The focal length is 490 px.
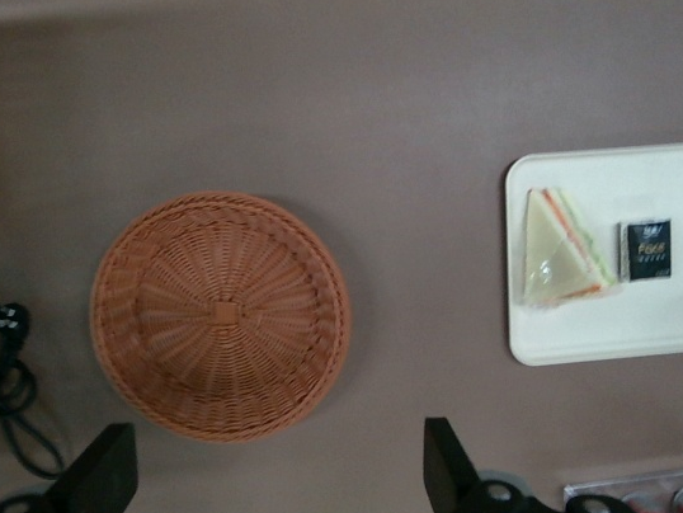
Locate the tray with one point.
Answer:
(654, 329)

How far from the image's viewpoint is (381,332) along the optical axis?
0.623 meters

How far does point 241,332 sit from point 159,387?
118 mm

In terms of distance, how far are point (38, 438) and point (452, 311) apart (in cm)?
54.8

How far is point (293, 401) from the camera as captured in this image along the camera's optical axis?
23.24 inches

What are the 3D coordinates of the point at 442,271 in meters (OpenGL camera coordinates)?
(0.126, -0.018, -0.614)

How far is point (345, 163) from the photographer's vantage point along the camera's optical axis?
0.592 metres

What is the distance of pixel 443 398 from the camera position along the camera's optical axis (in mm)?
637

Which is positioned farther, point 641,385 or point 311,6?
point 641,385

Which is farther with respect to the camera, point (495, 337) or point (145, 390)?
point (495, 337)

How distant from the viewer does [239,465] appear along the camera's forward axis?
0.644m

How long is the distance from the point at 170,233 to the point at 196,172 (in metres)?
0.079

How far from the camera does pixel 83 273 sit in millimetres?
604

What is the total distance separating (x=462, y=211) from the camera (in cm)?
60.4

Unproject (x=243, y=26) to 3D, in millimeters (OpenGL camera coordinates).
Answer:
(-113, 266, -568)

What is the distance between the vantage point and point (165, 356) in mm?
608

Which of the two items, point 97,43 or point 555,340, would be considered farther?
point 555,340

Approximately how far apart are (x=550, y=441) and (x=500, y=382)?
0.110 metres
